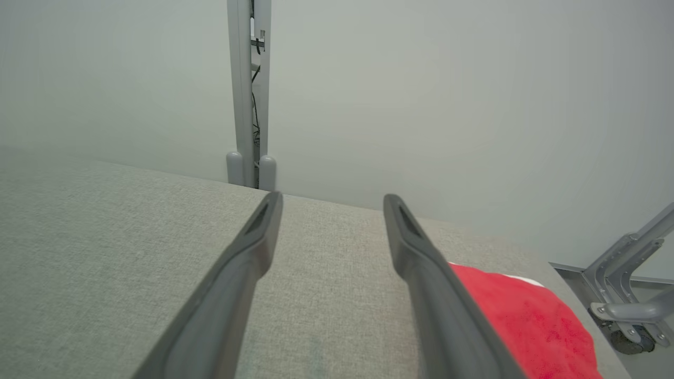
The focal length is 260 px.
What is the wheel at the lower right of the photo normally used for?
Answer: It is normally used to allow the equipment it is attached to to be rolled across the floor.
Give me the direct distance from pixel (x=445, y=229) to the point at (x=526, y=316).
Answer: They're about 5.8 inches apart.
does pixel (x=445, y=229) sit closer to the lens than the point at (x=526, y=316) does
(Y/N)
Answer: N
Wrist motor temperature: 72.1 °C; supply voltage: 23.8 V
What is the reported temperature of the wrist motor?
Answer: 72.1 °C
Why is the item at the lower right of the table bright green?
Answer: It is red, not green.
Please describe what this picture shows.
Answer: Two grey gripper fingers extend over a light grey surface with a red item at the lower right, in front of pale panels, a metal upright and a wheeled metal frame.
